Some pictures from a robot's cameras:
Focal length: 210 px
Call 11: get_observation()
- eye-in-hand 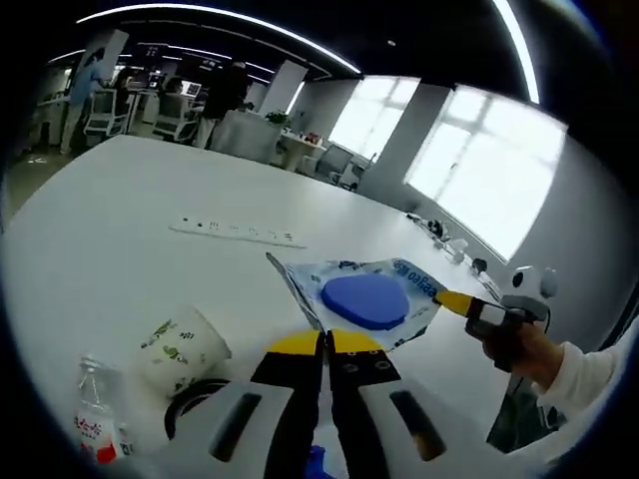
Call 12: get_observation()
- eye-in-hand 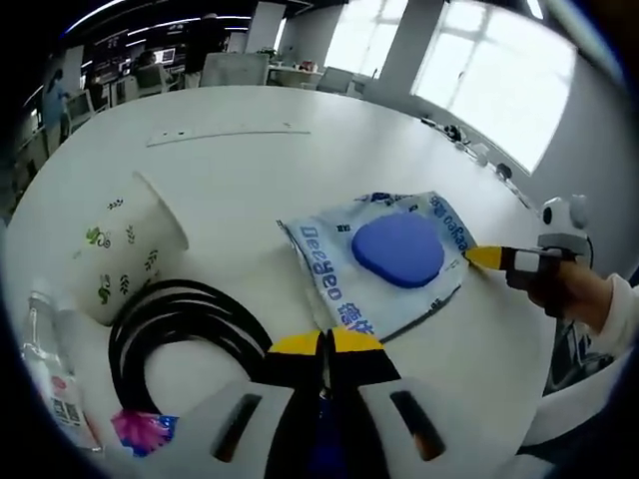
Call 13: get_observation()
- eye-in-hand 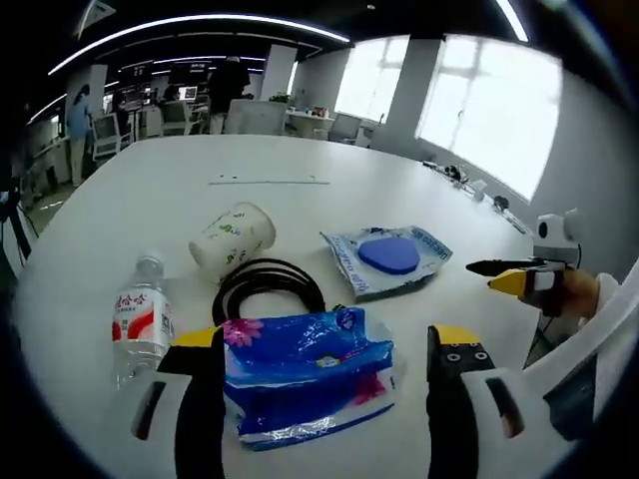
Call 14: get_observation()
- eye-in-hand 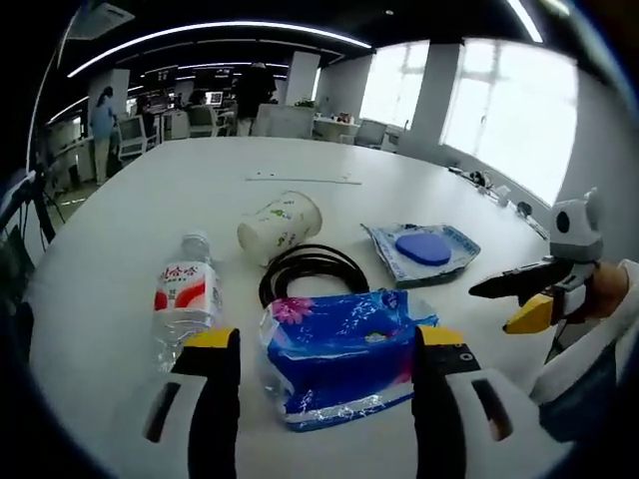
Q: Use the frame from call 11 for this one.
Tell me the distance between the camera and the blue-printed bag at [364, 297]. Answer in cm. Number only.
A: 19.3
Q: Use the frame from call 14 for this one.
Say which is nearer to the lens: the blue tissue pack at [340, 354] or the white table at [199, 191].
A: blue tissue pack
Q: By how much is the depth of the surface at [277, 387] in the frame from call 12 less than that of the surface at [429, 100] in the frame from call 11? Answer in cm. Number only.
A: 231.8
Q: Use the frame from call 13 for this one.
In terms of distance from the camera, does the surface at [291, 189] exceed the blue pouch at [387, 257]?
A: Yes.
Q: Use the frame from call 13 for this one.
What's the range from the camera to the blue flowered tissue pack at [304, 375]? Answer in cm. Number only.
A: 12.4
